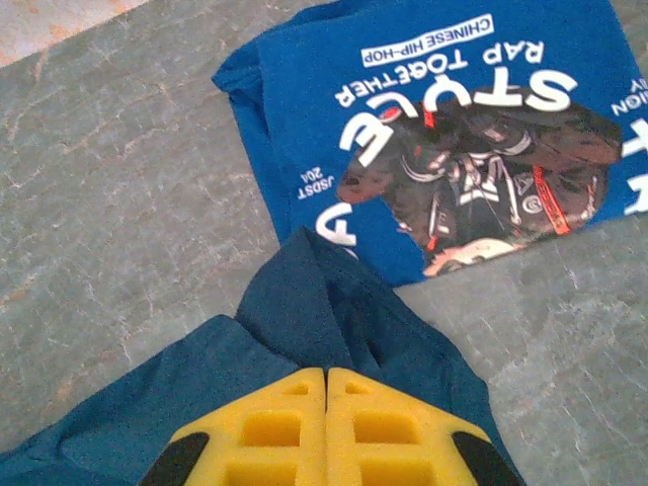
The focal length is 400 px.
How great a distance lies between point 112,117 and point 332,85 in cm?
21.8

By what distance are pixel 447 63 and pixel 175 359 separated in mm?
288

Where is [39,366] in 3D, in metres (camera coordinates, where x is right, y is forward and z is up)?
(-0.236, 0.320, -0.103)

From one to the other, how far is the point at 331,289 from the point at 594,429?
6.98 inches

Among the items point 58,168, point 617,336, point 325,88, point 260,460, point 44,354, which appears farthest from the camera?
point 58,168

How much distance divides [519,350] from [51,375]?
0.353m

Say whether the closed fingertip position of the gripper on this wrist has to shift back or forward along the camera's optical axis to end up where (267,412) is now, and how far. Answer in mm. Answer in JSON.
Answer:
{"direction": "back", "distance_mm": 22}

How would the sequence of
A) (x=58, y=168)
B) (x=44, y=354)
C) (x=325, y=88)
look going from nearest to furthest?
1. (x=325, y=88)
2. (x=44, y=354)
3. (x=58, y=168)

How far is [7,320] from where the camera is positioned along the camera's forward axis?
337 mm

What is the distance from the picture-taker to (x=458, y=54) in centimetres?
27.4

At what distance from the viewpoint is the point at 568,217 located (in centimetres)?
24.2

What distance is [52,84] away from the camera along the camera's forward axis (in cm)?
39.1

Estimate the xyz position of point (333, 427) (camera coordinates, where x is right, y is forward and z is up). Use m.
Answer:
(0.001, 0.066, -0.031)

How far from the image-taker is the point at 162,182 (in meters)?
0.336

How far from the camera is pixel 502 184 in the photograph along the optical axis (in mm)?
249

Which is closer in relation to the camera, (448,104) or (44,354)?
(448,104)

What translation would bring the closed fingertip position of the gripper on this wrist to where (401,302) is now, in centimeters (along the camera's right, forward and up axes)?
(4.8, 17.0, -0.6)

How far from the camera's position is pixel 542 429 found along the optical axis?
23.7 centimetres

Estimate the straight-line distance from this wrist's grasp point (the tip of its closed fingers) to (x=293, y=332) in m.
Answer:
0.164

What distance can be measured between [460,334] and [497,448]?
0.069m

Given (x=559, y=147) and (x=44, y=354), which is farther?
(x=44, y=354)

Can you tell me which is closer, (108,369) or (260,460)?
(260,460)

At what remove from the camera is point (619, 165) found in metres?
0.238

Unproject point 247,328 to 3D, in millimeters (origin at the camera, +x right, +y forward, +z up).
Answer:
(-57, 279, -63)

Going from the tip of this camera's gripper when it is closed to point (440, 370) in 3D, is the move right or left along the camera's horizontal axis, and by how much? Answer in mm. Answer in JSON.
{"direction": "right", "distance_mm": 69}

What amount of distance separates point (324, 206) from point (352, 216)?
0.86 inches

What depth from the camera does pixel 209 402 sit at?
0.878ft
